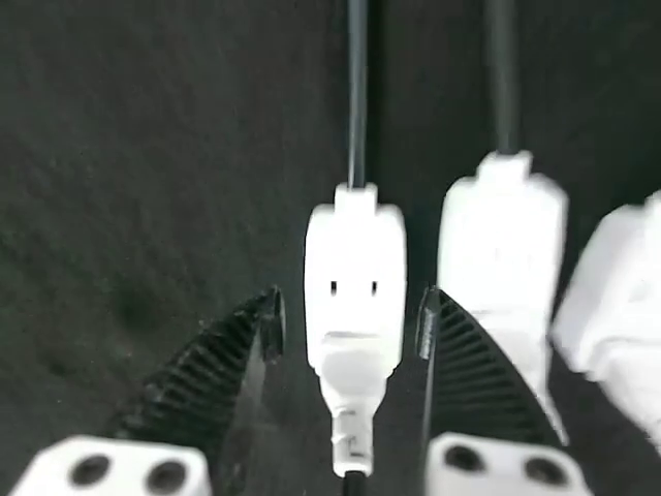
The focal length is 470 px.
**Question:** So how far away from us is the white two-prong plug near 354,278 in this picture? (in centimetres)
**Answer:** 13.0 centimetres

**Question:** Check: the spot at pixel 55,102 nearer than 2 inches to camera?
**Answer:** No

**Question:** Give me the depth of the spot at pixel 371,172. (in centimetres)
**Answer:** 13.5 centimetres

